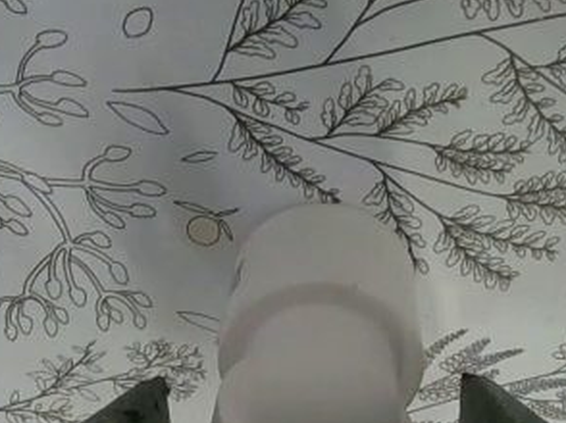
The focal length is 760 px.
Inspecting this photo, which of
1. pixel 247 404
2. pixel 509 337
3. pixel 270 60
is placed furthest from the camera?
pixel 509 337

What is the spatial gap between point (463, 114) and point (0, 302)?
4.12 inches

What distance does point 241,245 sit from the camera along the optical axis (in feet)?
0.507

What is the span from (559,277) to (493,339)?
0.020 m

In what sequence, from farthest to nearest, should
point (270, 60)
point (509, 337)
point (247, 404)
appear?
point (509, 337) > point (270, 60) > point (247, 404)

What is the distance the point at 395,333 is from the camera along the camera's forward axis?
0.125 meters

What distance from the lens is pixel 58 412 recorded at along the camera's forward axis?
0.586ft

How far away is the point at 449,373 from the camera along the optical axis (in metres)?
0.166

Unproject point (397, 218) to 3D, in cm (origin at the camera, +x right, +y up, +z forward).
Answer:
(2.3, -0.2, 15.0)

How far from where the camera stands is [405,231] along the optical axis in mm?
151

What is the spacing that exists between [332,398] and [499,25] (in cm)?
7.0

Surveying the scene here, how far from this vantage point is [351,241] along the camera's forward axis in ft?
0.455

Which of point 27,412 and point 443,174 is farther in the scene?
point 27,412

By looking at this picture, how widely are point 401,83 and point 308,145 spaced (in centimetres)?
2.0

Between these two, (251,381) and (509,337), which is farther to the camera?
(509,337)

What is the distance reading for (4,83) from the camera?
143 millimetres

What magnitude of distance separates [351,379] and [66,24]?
7.9cm

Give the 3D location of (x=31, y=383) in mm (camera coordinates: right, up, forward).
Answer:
(-58, -40, 175)

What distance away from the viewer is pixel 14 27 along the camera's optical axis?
138 mm

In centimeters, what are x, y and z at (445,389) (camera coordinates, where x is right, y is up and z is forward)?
(3.7, -4.1, 16.8)

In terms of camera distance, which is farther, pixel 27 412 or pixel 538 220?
pixel 27 412

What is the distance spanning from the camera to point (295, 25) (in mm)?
135

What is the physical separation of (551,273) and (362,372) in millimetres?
60
